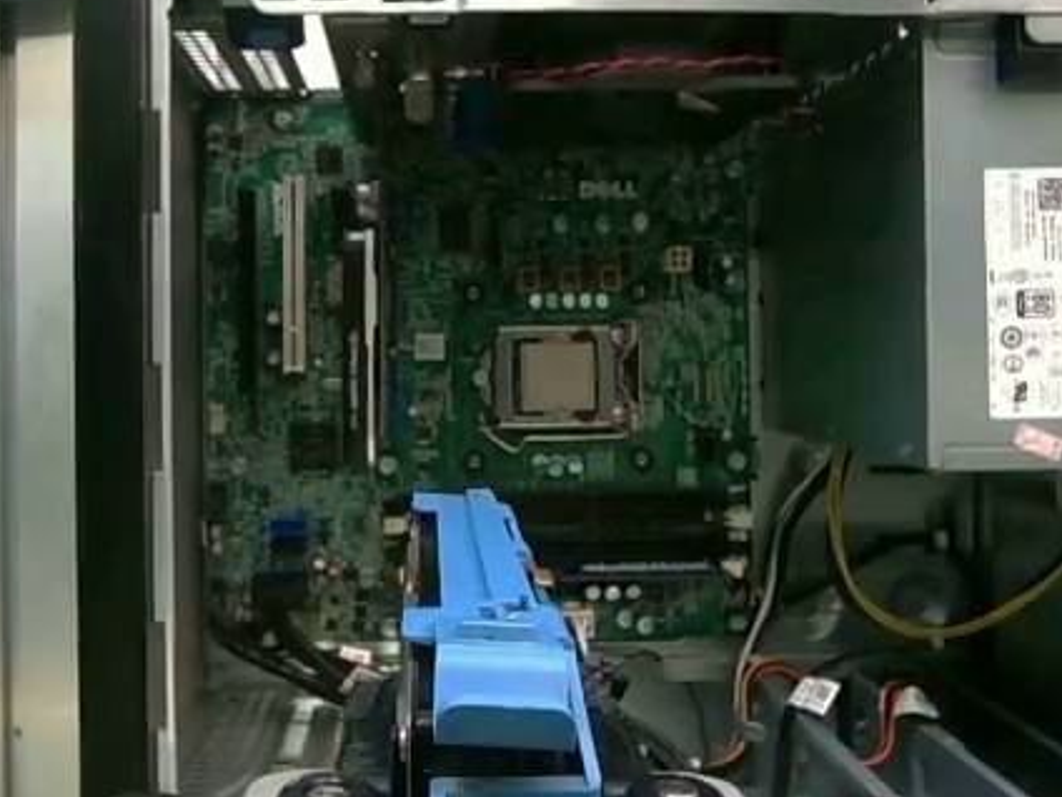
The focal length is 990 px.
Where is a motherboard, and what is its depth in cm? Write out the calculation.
Location: (519, 322)
Endpoints: (206, 372), (750, 372)
Span in pixels = 750 - 206 = 544 px
Real span ≈ 24.5 cm
Distance = focal length · real span / span in pixels = 990 · 24.5 / 544 = 44.6 cm
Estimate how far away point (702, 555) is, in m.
0.44
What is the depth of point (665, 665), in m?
0.45
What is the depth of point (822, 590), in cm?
45.4
